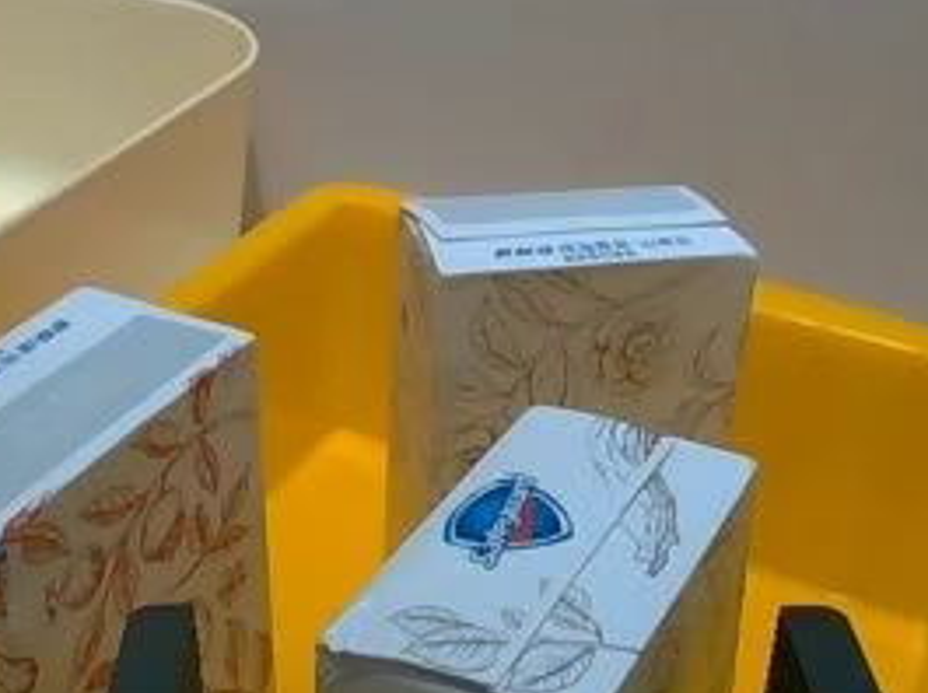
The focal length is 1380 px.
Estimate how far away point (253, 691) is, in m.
0.244
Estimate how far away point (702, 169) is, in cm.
39.0
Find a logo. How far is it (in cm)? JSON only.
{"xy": [513, 516], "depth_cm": 17.5}
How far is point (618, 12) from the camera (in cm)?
38.0
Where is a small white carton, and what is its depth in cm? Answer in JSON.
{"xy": [527, 677], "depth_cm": 15.2}
